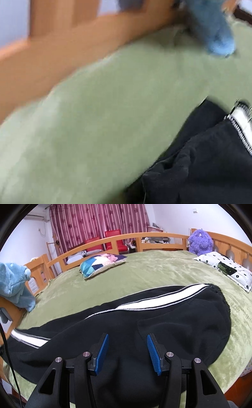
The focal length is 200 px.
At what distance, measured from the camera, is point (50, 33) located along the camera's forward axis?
0.231m

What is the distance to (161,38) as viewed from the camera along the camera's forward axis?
0.419 metres

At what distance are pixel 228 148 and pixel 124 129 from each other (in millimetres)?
112

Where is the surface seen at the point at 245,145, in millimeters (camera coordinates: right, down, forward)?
(124, 42, 173)

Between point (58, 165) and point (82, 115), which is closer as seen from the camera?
point (58, 165)

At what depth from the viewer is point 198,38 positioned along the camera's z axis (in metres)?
0.471

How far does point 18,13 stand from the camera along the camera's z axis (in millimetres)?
189

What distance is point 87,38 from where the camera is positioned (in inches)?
11.59

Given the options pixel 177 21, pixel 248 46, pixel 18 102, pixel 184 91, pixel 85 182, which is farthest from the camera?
pixel 248 46

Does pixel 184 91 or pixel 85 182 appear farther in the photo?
pixel 184 91

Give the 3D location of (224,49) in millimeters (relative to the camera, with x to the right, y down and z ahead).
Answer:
(244, -148, 450)

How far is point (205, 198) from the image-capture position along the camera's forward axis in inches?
5.43

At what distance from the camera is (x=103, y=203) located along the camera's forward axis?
0.480 feet

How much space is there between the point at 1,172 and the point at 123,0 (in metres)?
0.406

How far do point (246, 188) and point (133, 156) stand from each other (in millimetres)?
117

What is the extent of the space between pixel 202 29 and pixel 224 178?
0.412 metres

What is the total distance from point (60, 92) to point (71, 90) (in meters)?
0.015

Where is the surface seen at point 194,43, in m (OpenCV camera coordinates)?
(0.162, -0.153, 0.454)

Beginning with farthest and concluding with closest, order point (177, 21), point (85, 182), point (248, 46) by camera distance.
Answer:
point (248, 46)
point (177, 21)
point (85, 182)

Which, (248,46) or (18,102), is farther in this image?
(248,46)

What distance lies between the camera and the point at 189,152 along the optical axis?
0.160 metres

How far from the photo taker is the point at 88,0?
9.74 inches

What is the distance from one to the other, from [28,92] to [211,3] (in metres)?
0.422
